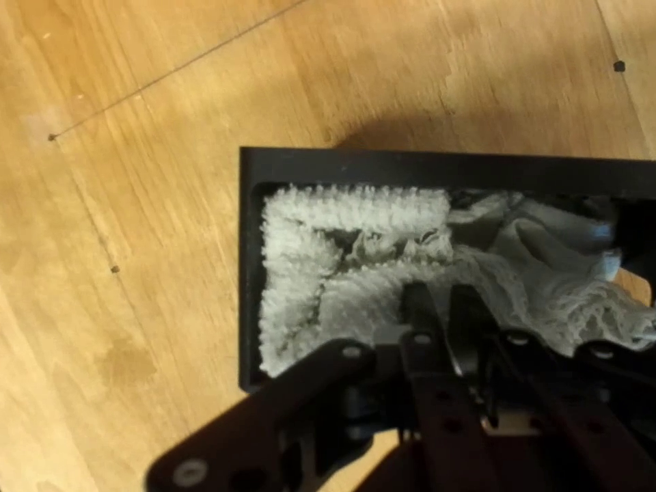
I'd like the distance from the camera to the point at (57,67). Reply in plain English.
From where the picture was taken, the point at (57,67) is about 30.0 centimetres away.
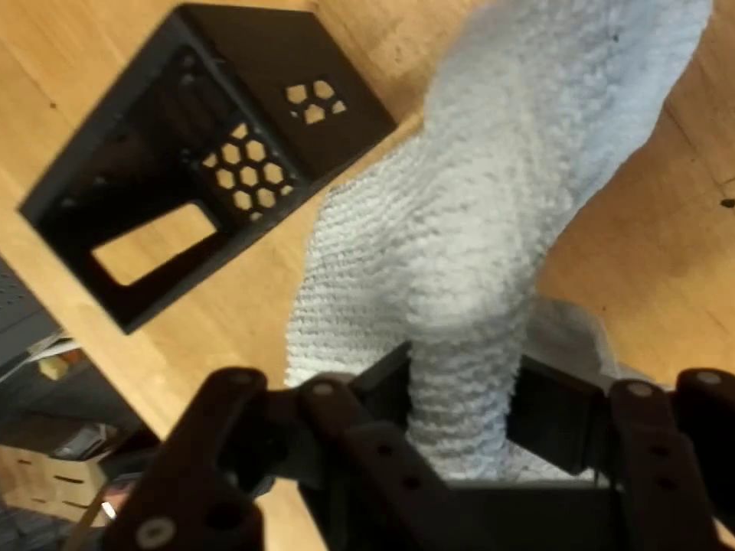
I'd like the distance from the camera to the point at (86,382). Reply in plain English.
From where the picture was taken, the point at (86,382) is about 189.8 centimetres away.
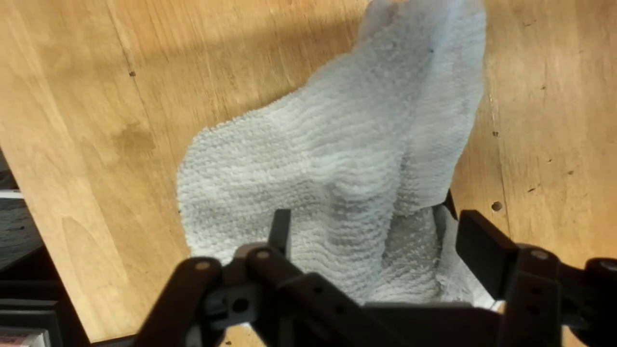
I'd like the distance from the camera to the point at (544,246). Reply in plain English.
From where the picture was taken, the point at (544,246) is about 34.0 centimetres away.
